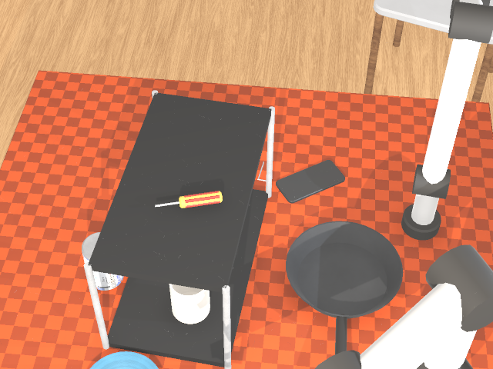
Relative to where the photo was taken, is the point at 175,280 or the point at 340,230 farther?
the point at 340,230

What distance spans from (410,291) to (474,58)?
0.523 metres

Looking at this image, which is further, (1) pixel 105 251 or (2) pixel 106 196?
(2) pixel 106 196

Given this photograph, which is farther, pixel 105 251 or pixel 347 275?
pixel 347 275

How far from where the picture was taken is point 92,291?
5.023 ft

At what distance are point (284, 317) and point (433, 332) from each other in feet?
1.735

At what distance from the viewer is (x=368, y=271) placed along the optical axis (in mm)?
1803

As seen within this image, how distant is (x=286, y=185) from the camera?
6.408 ft

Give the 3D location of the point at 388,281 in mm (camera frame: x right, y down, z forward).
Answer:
(295, 202, 1782)

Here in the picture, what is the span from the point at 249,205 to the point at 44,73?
695 mm

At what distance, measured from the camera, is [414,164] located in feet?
6.594

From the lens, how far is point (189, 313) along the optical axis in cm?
167.5

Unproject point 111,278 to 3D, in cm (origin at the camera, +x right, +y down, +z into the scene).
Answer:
(-27.5, 19.2, 174.5)

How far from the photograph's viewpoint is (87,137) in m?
2.060

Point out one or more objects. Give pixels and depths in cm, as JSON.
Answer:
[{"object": "phone", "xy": [310, 181], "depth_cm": 196.1}, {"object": "screwdriver", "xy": [197, 200], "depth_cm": 155.1}]

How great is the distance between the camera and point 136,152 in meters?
1.656

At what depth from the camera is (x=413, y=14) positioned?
2.823 meters

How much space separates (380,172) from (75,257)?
718 millimetres
